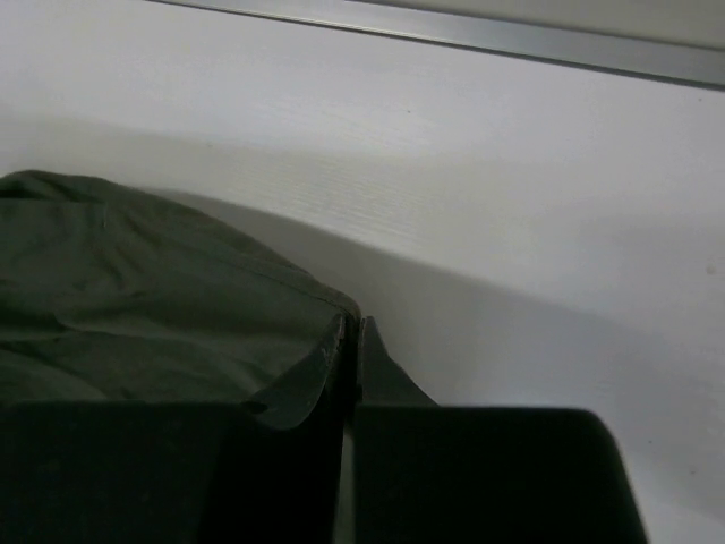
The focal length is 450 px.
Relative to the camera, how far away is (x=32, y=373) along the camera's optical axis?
0.313m

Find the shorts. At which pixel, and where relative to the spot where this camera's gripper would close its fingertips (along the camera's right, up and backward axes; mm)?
(170, 306), offset (-130, -6, -148)

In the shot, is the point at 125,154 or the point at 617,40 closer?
the point at 617,40

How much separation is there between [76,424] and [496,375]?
294 mm

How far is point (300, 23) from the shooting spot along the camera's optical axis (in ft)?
1.123

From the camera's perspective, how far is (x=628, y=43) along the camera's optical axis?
29.8cm

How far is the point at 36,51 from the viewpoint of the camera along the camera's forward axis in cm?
38.4

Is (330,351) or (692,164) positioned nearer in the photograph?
(330,351)

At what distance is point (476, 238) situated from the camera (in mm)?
309

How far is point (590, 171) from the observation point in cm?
29.7

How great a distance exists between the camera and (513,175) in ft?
1.005

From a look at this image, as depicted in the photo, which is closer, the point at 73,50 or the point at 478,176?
the point at 478,176

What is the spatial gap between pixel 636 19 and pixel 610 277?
0.169 meters

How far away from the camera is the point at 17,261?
0.310 meters

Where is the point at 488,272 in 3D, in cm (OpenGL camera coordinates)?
(8.0, -0.3, -30.6)

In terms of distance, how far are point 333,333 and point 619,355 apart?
23.9 cm

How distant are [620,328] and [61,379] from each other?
15.12 inches

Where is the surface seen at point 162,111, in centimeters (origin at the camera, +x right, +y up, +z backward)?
(-17.1, 12.8, -35.8)
